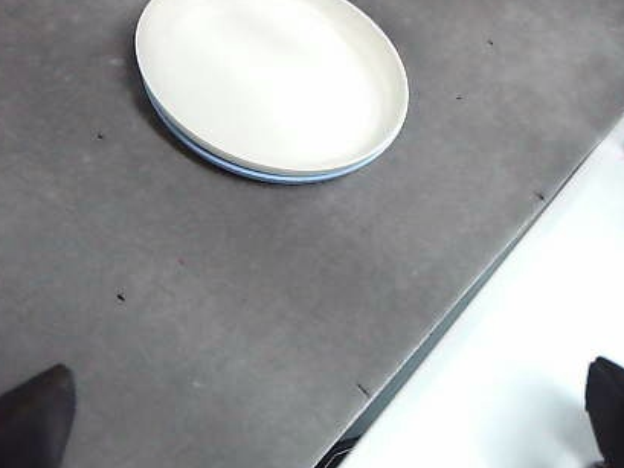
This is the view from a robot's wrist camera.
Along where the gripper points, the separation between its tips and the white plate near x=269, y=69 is 434 mm.
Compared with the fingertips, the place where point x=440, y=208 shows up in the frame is higher.
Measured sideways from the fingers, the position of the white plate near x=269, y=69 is 50 mm left.
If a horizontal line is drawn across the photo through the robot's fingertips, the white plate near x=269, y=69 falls above it.
